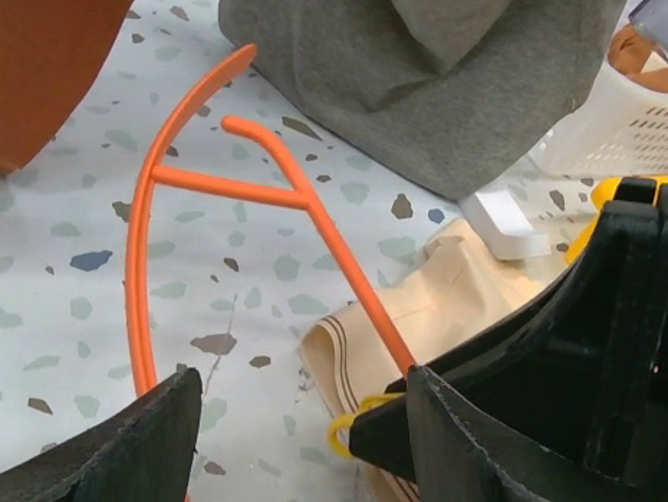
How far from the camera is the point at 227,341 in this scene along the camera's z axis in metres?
0.261

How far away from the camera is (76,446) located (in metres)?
0.092

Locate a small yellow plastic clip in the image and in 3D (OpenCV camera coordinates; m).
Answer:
(334, 432), at (0.000, 0.080, 0.244)

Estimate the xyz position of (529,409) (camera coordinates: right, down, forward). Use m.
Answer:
(0.054, 0.044, 0.153)

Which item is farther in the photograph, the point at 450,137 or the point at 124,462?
the point at 450,137

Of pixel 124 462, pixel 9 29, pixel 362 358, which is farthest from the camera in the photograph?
pixel 362 358

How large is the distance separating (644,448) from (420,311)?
17.2 centimetres

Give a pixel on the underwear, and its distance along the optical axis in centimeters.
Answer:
[443, 294], 31.0 centimeters

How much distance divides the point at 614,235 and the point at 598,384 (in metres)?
0.037

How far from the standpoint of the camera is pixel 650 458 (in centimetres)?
13.4

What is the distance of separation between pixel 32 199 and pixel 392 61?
0.230m

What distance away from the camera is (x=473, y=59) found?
0.360 m

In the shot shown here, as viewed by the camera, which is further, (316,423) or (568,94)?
(568,94)

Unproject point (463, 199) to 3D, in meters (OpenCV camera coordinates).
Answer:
(0.090, -0.036, 0.393)

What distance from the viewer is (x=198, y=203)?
1.034 feet

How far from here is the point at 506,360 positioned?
0.489 feet

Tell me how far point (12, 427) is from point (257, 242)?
15.0cm

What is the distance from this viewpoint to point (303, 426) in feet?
0.804

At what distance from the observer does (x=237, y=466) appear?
22.3cm
